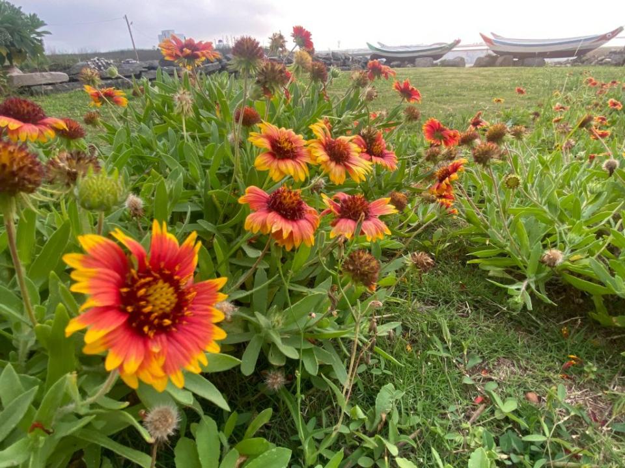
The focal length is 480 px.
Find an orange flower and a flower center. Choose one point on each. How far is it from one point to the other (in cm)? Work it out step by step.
Orange flower: at (146, 306), depth ~ 20.0 cm
Flower center: at (155, 301), depth ~ 20.2 cm
Offset across the image ~ 0.3 cm
Depth offset = 20.2 - 20.0 = 0.2 cm
Distance = sqrt(offset across the image**2 + depth offset**2) = sqrt(0.3**2 + 0.2**2) = 0.4 cm
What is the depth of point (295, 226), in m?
0.291
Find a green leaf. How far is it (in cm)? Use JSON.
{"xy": [49, 255], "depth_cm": 26.9}
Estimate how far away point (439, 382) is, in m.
0.354
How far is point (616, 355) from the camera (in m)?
0.389
